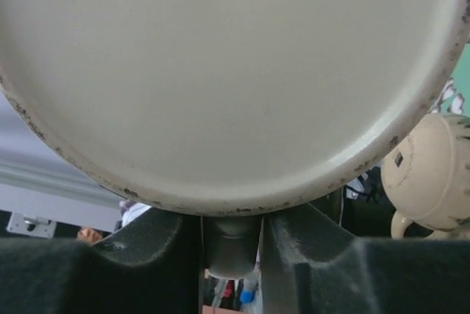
Q1. Suppose the image is rotated 180 degrees. Which of the mug or the handle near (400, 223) would end up nearer the top edge?
A1. the handle

Q2. Splitting the image down the middle and listing items per half, on which half's list, right or left, does the handle not appear?
A2. left

Q3. If the camera panned left, would the handle's distance from the centre of the view grow?
A3. yes

Q4. If arms enter from the left and right edges of the photo and the nearer arm always does the grasp, should the left arm take the mug?
A4. no

